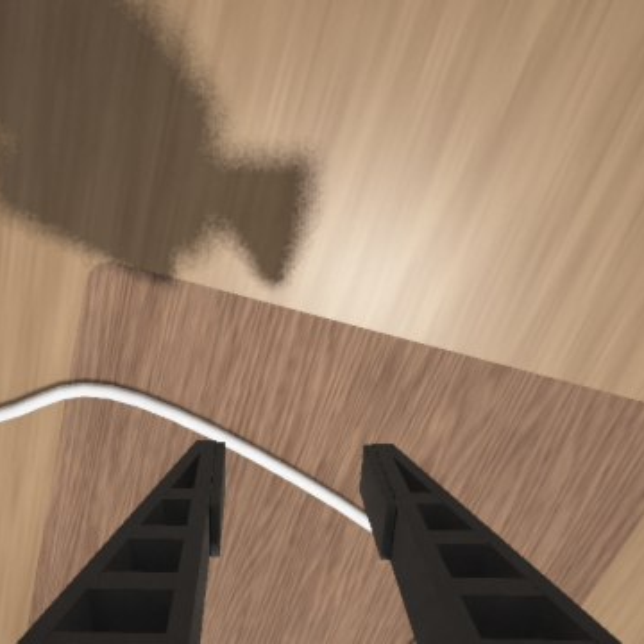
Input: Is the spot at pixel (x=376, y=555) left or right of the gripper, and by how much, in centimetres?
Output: 5 cm to the right.
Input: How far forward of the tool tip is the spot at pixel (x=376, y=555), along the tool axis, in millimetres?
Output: 86 mm.
